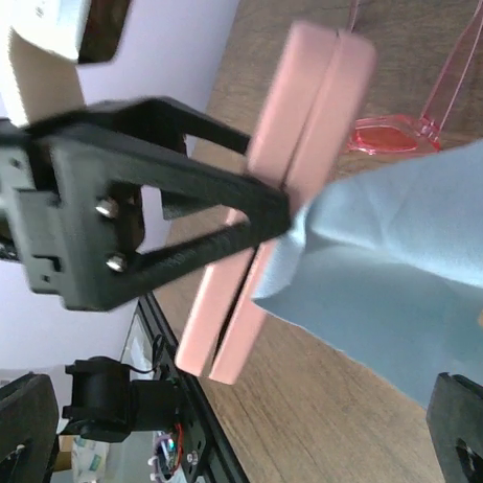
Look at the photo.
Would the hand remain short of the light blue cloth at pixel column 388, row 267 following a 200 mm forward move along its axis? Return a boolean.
false
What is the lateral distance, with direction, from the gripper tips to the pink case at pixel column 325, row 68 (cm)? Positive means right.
2.7
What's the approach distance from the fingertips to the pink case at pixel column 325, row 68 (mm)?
77
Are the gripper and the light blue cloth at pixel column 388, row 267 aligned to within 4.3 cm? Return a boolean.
false
